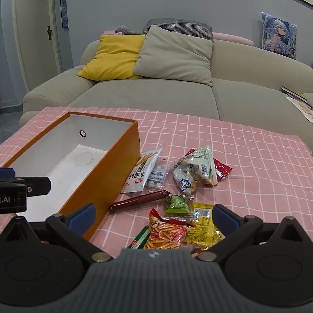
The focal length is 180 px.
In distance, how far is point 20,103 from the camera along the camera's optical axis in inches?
70.23

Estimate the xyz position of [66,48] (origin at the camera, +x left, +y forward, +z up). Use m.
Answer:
(1.382, 2.180, 1.682)

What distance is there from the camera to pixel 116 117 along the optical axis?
39.3 centimetres

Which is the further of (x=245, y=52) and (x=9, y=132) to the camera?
(x=9, y=132)

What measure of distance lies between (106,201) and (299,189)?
1.533ft

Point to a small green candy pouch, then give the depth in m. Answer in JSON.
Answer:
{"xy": [177, 203], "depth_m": 0.301}

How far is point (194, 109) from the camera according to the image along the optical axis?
2.220 feet

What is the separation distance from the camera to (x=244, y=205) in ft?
1.10

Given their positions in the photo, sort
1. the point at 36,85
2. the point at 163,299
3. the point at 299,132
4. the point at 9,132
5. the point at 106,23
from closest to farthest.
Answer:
the point at 163,299 < the point at 299,132 < the point at 106,23 < the point at 9,132 < the point at 36,85

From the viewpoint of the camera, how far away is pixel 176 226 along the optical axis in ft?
0.86

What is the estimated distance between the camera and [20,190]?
3.92 inches

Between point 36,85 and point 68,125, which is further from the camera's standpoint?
point 36,85

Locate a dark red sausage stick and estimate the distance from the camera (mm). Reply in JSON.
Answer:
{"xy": [139, 200], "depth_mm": 324}

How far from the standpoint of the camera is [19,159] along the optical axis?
0.31 metres

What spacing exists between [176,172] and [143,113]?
344 mm

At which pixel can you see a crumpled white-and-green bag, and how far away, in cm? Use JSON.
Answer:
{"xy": [195, 172], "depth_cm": 34.7}

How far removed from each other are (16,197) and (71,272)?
90 mm

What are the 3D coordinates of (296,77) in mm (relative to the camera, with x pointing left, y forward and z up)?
(-1049, 948, 601)

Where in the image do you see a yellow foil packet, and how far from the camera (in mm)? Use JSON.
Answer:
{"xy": [204, 225], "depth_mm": 295}

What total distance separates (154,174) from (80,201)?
183mm

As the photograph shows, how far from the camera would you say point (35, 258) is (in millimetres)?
45
